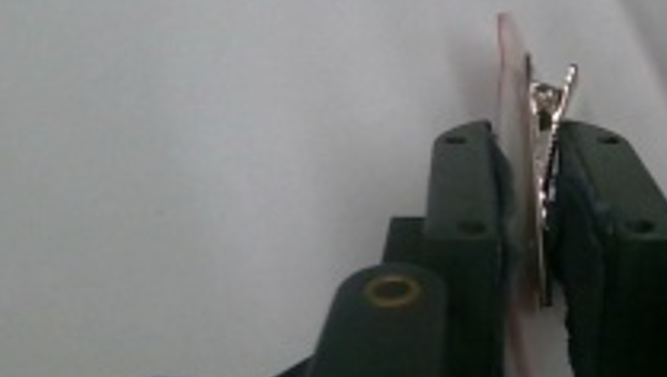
> distance camera the point at (473,349)
a: 3.5 cm b: 1.7 cm c: 7.1 cm
c
> distance camera the point at (205,164)
a: 17.0 cm b: 23.9 cm c: 8.5 cm d: 12.0 cm
d
> distance camera the point at (566,71)
a: 41.8 cm b: 22.0 cm c: 6.1 cm d: 11.6 cm
d
